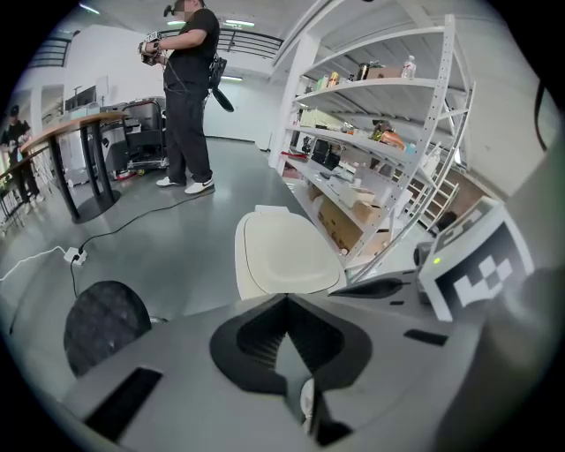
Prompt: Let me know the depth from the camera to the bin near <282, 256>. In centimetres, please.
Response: 26.5

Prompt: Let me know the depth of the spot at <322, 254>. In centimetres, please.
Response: 29.5

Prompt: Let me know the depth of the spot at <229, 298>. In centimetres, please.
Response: 51.9

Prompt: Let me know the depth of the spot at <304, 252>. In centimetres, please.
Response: 28.6

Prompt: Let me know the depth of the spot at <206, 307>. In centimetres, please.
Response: 45.9

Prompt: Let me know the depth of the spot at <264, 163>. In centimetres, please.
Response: 228.6

